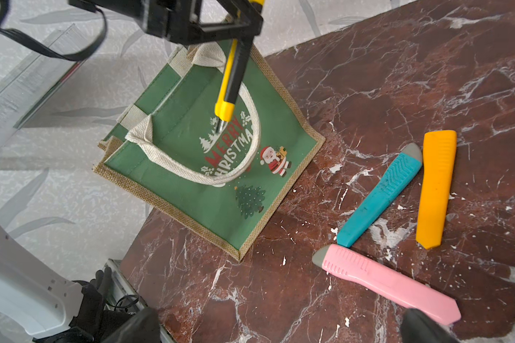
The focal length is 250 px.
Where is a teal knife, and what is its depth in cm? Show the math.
Position in the image: (406, 164)
Opposite edges: (343, 246), (419, 149)
Size in pixels = sqrt((419 - 343)**2 + (246 - 149)**2) = 123 px
True size ~ 15.3 cm
Distance from the camera = focal length * true size / size in pixels = 250 * 15.3 / 123 = 31.1 cm
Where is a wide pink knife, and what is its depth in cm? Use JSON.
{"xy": [345, 263], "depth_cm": 29.7}
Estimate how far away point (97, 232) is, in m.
0.705
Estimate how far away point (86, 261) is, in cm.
69.4
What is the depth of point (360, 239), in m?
0.317
